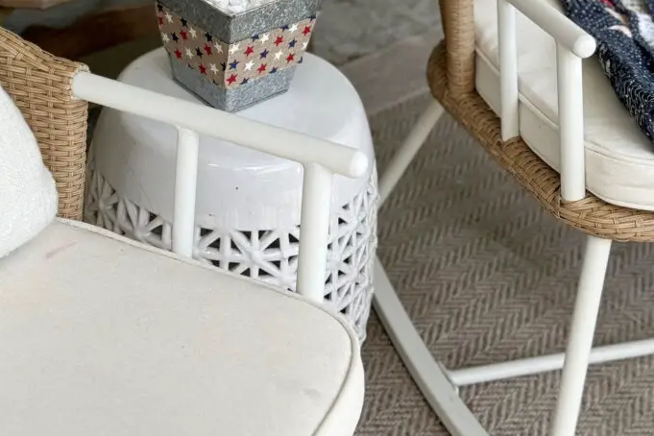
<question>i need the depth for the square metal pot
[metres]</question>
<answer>1.85 metres</answer>
